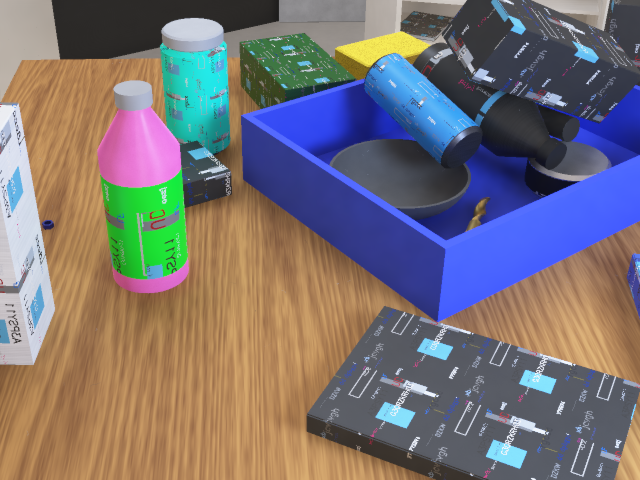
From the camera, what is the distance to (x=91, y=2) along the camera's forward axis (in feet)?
10.622

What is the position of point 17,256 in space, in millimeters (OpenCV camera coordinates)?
(-224, 12, 676)

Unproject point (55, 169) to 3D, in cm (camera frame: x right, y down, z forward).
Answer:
(-28.4, -7.6, 98.3)

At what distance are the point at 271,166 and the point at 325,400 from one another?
0.316 meters

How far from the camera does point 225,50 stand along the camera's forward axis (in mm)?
966

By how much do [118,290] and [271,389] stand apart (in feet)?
0.614

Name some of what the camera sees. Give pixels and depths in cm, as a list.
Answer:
- can [423,110]: 90.7 cm
- bottle [492,110]: 93.0 cm

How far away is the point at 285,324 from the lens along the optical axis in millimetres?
769

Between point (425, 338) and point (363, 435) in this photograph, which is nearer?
point (363, 435)

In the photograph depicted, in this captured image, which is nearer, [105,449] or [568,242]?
[105,449]

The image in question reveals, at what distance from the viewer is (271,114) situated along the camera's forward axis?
0.944 meters

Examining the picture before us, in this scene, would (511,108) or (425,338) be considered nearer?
(425,338)

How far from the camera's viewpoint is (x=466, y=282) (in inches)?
30.49

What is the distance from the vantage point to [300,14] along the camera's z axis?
371.2cm

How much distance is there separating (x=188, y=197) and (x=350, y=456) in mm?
368

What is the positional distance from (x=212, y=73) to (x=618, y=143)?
0.468m

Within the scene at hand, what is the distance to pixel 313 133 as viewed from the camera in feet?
3.259

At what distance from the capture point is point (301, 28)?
367.6cm
